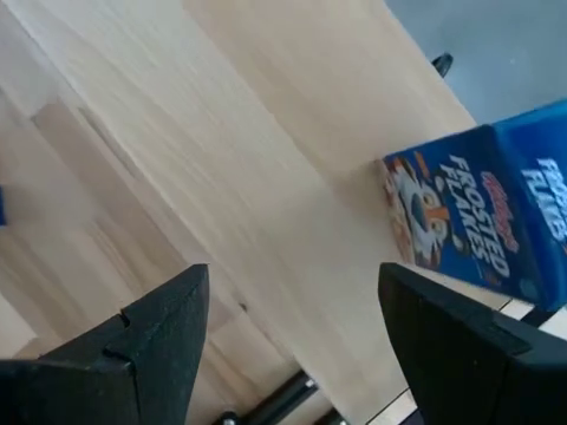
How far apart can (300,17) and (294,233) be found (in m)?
0.143

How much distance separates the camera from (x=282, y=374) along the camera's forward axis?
0.405 meters

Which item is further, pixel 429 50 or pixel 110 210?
pixel 429 50

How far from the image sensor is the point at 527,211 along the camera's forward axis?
0.141 m

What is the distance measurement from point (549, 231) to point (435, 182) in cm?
6.0

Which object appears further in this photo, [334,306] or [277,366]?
[277,366]

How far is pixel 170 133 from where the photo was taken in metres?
0.245

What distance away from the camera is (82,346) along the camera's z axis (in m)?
0.060

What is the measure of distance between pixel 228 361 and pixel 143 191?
7.78 inches

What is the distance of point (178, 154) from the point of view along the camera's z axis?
9.67 inches

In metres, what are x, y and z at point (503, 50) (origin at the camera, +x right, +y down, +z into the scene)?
(0.758, -0.561, 1.356)

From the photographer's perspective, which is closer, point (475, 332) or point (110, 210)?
point (475, 332)

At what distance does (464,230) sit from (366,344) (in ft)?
0.383

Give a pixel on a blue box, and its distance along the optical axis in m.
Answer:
[497, 220], 0.157 m

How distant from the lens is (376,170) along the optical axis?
0.261m

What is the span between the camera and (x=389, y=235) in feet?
0.861

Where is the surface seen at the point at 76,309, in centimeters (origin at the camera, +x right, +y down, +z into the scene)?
(-21.1, 9.9, 37.8)

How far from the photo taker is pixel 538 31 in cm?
136.9
